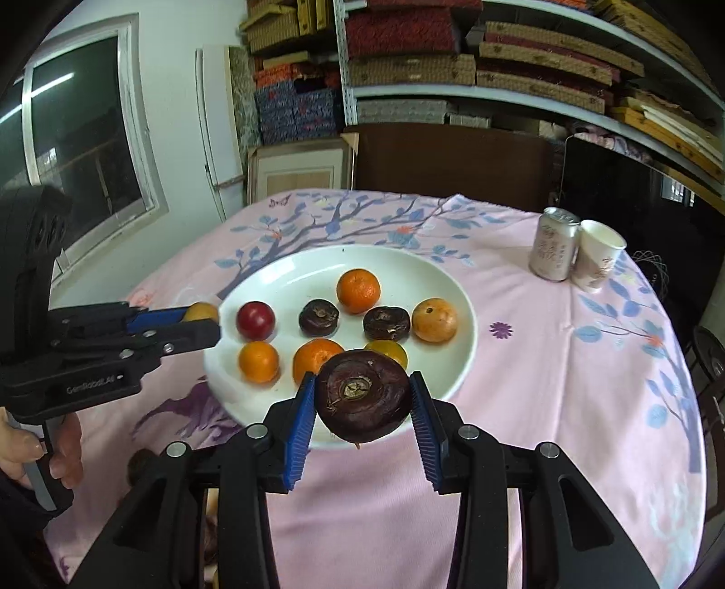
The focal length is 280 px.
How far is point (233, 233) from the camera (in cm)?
49.9
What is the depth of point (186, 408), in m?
0.216
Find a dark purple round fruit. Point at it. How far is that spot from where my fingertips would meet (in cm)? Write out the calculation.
Where the fingertips would meet: pixel (367, 385), depth: about 12.9 cm
Dark purple round fruit: pixel (363, 401), depth: about 10.5 cm
Forward = object depth - fingertip depth = 10.5 - 12.9 = -2.4 cm
Right of the fingertips: about -0.2 cm
Down from the fingertips: about 0.0 cm
Total distance = sqrt(forward^2 + right^2 + down^2) = sqrt((-2.4)^2 + (-0.2)^2 + 0.0^2) = 2.4 cm
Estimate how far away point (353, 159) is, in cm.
107.6
